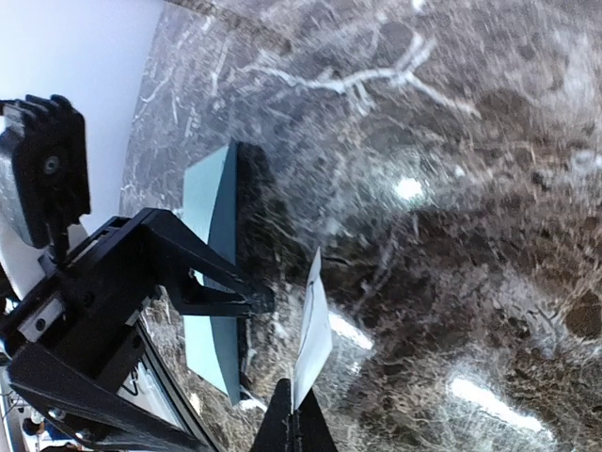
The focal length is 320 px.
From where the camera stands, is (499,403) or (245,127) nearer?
(499,403)

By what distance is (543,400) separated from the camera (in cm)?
8.5

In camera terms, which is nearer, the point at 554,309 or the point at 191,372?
the point at 554,309

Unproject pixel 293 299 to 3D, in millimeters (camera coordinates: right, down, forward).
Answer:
(1, 46, 199)

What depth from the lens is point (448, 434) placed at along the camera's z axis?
0.11 metres

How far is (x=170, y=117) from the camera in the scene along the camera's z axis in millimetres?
424

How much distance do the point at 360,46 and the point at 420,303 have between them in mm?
145

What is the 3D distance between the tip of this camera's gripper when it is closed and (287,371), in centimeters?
11.4

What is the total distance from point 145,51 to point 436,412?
0.90 meters

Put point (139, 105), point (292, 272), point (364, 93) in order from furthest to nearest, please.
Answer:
point (139, 105) > point (292, 272) > point (364, 93)

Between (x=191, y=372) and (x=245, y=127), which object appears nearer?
(x=245, y=127)

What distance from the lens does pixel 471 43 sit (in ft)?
0.38

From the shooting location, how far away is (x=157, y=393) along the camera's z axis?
1.345ft

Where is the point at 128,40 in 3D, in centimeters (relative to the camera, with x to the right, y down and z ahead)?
(-41.4, -46.9, 65.1)

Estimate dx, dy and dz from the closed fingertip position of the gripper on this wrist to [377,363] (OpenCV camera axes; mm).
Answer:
(42, 16, 55)

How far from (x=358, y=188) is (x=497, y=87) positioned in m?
0.09

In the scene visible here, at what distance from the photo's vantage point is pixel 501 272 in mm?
107

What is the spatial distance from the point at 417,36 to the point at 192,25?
1.346 ft

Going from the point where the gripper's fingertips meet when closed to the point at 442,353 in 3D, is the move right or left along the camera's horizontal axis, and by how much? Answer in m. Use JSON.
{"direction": "right", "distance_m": 0.065}

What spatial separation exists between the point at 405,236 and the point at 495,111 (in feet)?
0.23

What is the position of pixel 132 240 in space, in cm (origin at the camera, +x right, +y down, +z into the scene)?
(-8.3, 0.7, 15.3)

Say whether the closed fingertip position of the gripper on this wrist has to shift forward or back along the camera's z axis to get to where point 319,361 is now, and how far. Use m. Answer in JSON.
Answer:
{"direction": "back", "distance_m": 0.020}

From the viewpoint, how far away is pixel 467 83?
0.12m

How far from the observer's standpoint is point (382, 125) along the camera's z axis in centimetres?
15.5

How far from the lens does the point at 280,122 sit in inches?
8.70

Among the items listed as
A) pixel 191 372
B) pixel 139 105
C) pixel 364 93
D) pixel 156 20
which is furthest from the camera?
pixel 156 20

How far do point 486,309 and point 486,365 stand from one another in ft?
0.08
